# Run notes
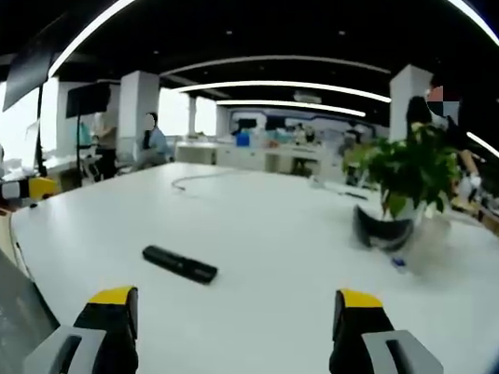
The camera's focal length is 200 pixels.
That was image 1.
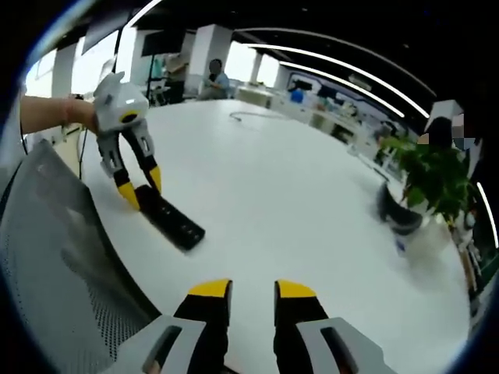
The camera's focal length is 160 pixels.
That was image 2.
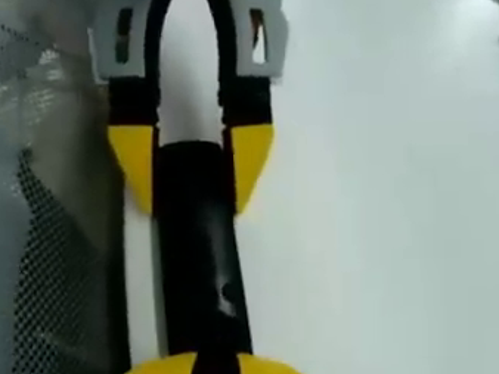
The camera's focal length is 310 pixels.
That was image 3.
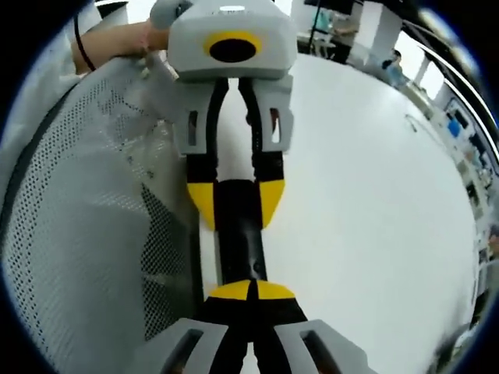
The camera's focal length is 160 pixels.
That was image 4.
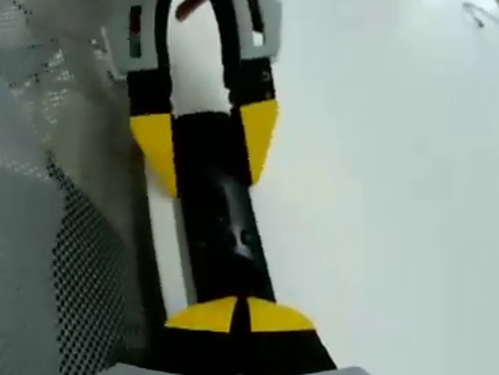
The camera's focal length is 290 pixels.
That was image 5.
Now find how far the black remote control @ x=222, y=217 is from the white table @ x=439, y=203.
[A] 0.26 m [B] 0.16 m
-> B
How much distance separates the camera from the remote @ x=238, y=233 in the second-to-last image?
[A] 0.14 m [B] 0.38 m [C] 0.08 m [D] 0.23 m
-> A
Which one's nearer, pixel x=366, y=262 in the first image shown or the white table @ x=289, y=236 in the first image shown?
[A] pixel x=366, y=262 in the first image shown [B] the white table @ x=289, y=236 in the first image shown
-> A
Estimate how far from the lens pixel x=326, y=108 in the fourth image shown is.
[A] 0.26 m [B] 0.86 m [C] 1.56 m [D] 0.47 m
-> A
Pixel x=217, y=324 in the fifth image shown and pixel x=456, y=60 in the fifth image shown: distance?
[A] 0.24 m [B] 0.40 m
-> B
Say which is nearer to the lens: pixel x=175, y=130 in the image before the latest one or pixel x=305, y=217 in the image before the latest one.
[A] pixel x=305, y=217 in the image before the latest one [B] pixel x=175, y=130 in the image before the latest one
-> B
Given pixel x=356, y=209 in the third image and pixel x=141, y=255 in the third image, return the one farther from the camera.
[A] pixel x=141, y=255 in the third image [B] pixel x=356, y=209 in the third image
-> B
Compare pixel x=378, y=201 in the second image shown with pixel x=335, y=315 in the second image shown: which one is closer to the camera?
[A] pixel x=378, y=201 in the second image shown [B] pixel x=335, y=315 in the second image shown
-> B
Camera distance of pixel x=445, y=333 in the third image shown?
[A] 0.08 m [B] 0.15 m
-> B
